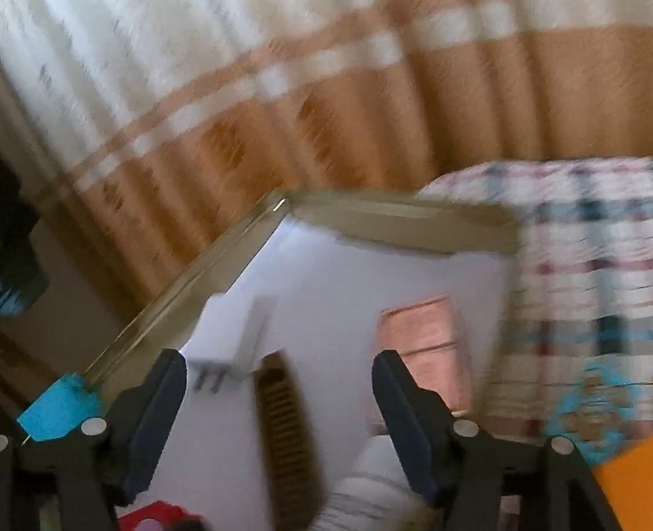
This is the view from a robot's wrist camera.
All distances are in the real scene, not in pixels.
the spot at x=224, y=133 ↔ the spot at x=487, y=352 distance: 0.487 meters.
range the spot at x=77, y=184 to the spot at x=230, y=212: 0.490 meters.
the spot at x=230, y=212 depth value: 0.564 meters.
the spot at x=296, y=291 depth value: 0.248 meters.
depth at the spot at x=341, y=527: 0.096 meters.
distance to the spot at x=77, y=184 minus distance to the spot at x=487, y=352: 0.547 meters.
